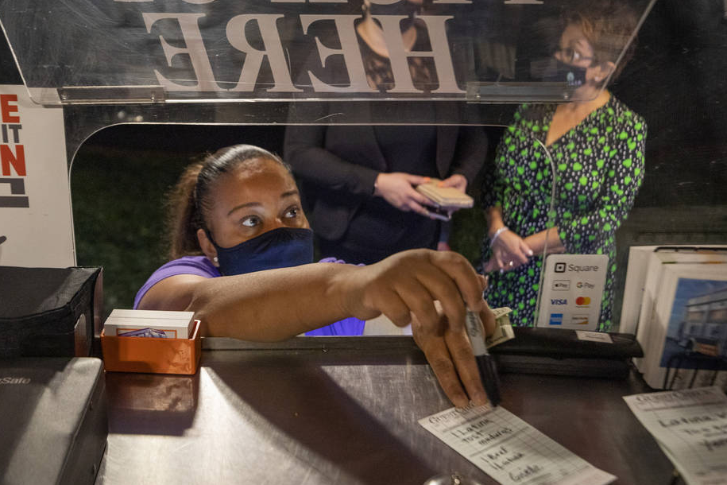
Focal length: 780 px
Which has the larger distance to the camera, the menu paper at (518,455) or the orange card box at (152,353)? the orange card box
